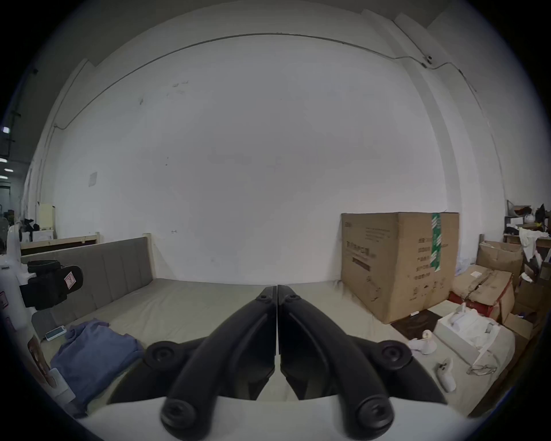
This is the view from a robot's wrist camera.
- The bed sheet near 191,301: more than 40 cm from the lens or not? Return a boolean.
- True
- Is pixel 182,336 nearer to the camera than pixel 332,206, or the other way round?
- Pixel 182,336.
- how far away is pixel 281,104 from the camera in this shot
- Approximately 109.6 cm.
